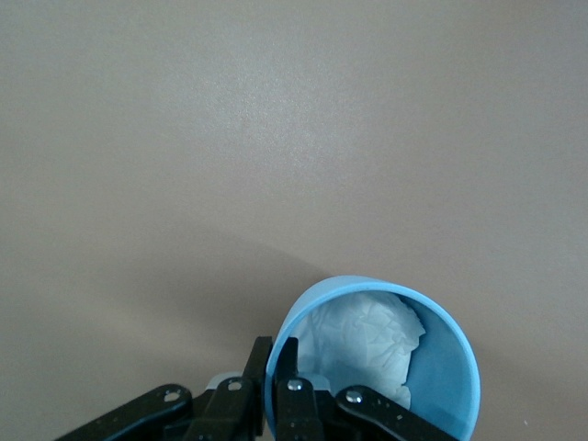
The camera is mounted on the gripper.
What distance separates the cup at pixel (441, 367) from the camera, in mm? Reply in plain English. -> Close to 161 millimetres.
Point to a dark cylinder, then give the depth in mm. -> This image doesn't seem to have a dark cylinder in it.
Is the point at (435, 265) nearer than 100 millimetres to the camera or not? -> No.
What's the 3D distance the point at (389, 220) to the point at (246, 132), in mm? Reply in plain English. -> Close to 110 millimetres.
